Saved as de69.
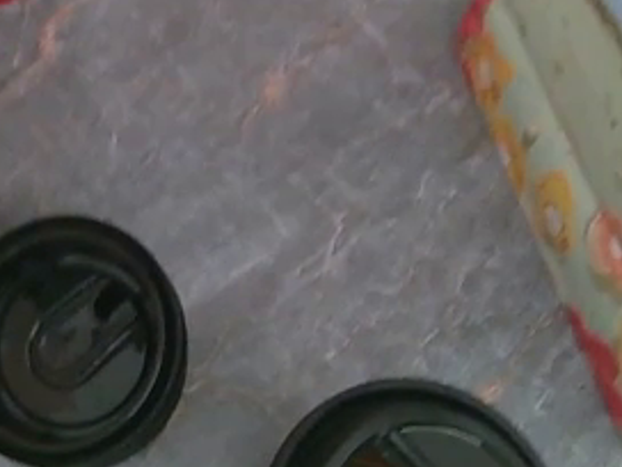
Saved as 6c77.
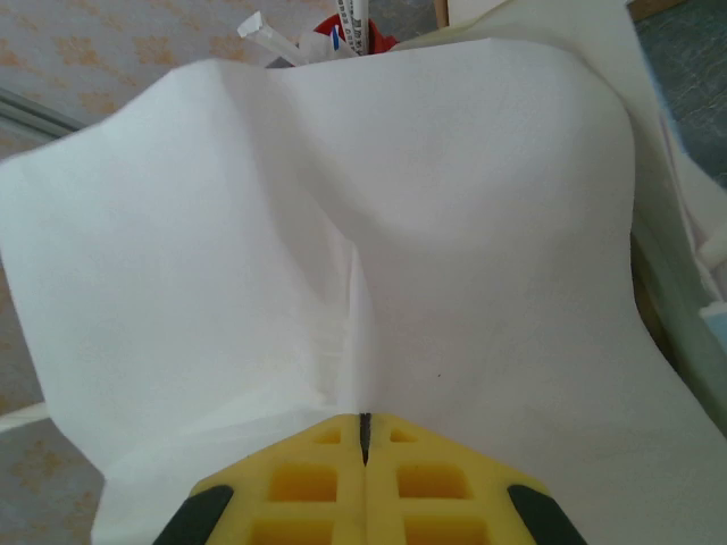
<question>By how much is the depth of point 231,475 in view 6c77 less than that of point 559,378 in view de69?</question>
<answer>345 millimeters</answer>
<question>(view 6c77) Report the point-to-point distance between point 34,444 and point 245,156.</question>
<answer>roughly 622 millimeters</answer>
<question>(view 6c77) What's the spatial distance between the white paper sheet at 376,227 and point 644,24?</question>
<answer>roughly 340 millimeters</answer>
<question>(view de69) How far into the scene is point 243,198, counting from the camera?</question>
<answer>roughly 415 millimeters</answer>
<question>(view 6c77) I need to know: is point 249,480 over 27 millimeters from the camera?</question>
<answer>yes</answer>
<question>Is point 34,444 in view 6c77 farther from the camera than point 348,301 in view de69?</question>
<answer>yes</answer>
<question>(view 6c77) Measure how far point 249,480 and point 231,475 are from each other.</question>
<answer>roughly 4 millimeters</answer>
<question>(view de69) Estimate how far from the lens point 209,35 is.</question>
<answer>roughly 440 millimeters</answer>
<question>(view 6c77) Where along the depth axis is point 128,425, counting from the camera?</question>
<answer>roughly 129 millimeters</answer>
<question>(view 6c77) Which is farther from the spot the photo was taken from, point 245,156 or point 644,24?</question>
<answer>point 644,24</answer>
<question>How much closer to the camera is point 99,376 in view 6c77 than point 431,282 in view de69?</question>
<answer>289 millimeters</answer>
